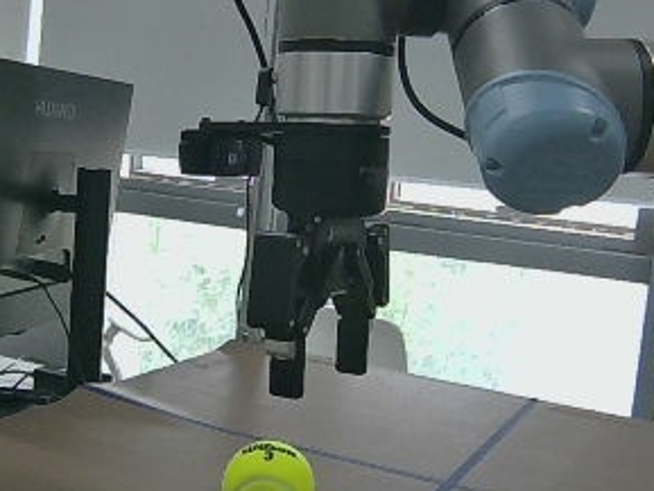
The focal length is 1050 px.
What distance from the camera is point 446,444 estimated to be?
1065 mm

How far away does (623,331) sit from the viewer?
2.695 m

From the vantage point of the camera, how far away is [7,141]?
43.86 inches

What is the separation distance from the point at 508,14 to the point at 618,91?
0.252 feet

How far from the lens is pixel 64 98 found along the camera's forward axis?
48.30 inches

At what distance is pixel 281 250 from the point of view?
25.12 inches

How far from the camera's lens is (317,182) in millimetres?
646

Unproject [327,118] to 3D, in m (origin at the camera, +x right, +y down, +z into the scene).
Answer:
(0.000, -0.078, 0.643)

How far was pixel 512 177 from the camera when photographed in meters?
0.564

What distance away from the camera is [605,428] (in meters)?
1.202

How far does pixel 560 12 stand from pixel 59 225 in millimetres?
806

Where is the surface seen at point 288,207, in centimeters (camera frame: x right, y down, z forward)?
(-2.4, -2.4, 65.6)

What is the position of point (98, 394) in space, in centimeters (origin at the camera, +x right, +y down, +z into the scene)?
(-23.9, 15.7, 108.5)

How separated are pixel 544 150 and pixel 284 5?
19.8 centimetres

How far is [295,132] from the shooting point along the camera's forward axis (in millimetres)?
647

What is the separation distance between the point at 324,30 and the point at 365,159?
0.270 ft

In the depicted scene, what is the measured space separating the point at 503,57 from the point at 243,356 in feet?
2.694
